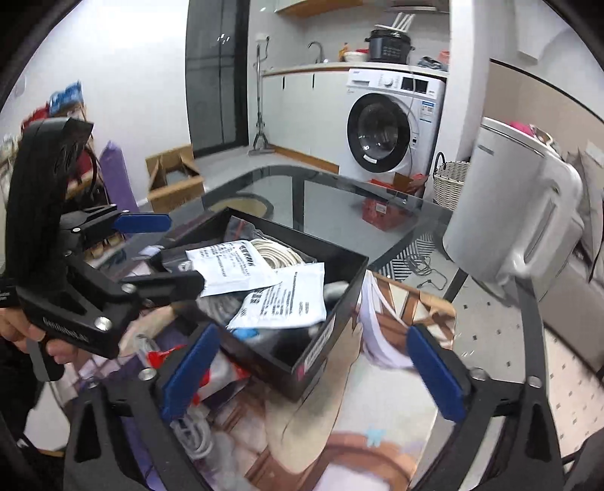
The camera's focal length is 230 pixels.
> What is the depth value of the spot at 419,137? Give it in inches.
That's 39.9 inches.
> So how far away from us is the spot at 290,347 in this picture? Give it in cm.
14.8 centimeters or so.
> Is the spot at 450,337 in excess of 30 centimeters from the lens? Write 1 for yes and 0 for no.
0
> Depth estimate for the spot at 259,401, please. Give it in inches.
6.6 inches, roughly.
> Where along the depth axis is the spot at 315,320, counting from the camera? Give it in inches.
Somewhere near 5.9 inches.
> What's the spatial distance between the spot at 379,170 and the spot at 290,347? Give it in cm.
It comes to 127.0 centimeters.
